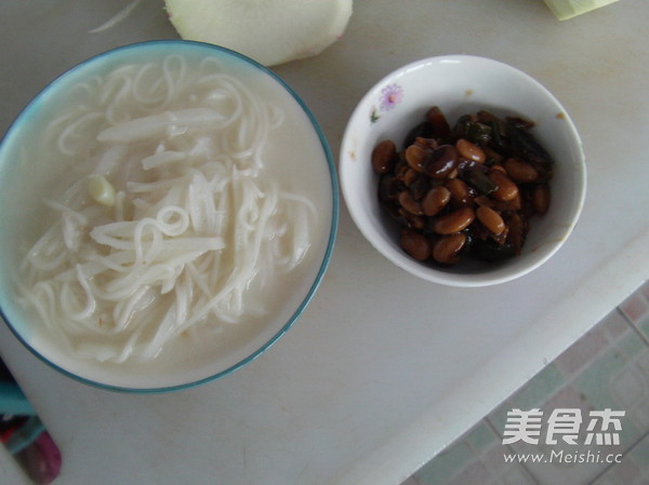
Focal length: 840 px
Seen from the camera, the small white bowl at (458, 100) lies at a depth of 0.406 m.
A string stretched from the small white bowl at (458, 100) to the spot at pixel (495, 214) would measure 0.068 m.
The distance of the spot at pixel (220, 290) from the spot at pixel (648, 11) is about 0.276 m.
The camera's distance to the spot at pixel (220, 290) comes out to 0.369 m.
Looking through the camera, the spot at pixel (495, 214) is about 0.368 m away.
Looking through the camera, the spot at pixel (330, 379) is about 0.402 m away.
